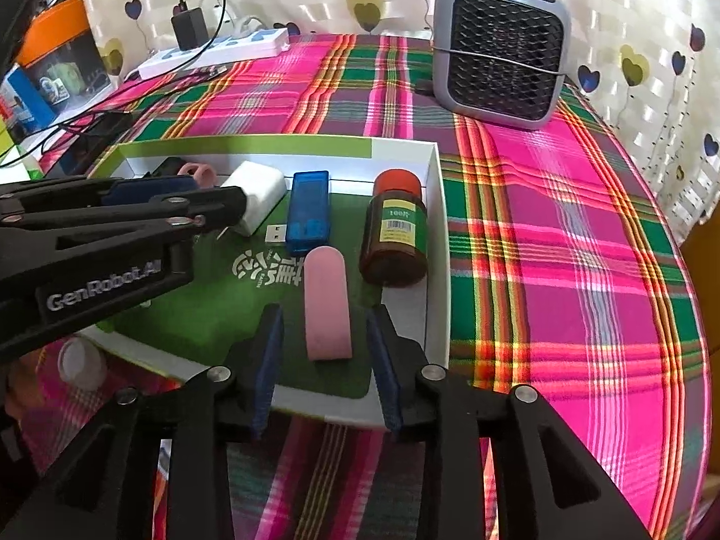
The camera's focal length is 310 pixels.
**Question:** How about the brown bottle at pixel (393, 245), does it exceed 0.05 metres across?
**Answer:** No.

